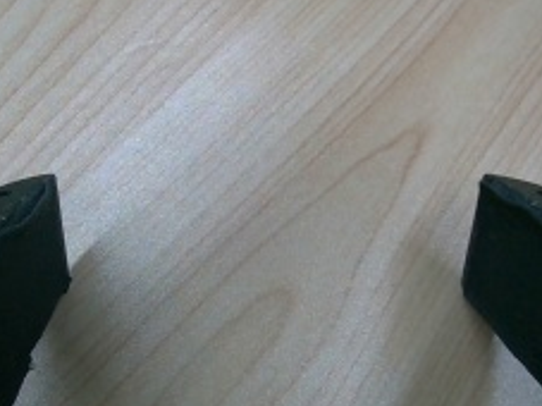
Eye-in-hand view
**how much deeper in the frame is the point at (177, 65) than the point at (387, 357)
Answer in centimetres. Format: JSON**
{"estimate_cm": 2.6}

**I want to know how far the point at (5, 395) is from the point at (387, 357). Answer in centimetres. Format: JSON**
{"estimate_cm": 6.6}

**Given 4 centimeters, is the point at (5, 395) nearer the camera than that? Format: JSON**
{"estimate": false}

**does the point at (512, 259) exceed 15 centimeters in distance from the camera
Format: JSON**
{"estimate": false}

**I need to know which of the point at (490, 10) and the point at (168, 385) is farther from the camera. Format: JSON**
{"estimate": "point at (490, 10)"}

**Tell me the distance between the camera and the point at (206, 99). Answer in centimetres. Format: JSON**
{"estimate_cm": 12.1}

